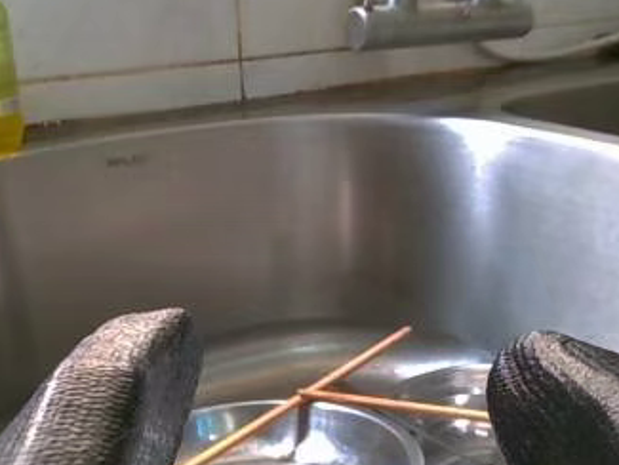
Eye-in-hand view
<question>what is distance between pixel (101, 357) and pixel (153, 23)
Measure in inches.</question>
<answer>Around 21.1 inches.</answer>
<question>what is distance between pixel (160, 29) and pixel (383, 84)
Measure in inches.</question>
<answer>Around 7.9 inches.</answer>
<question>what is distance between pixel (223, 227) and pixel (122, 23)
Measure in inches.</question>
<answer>Around 6.5 inches.</answer>
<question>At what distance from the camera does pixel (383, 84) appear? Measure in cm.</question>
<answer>Around 67.5 centimeters.</answer>
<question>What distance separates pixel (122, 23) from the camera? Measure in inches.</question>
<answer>Around 22.3 inches.</answer>
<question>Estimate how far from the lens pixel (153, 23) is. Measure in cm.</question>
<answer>Around 57.8 centimeters.</answer>
